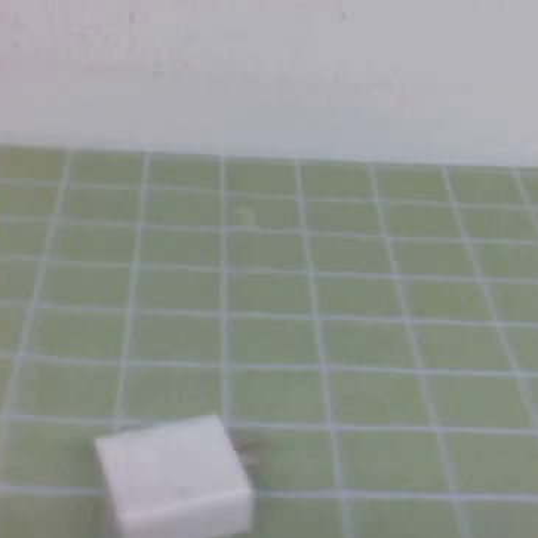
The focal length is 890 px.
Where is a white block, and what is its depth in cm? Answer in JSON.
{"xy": [175, 483], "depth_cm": 29.3}
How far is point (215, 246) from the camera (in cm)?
42.0
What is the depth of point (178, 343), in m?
0.372
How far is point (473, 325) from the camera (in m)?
0.394
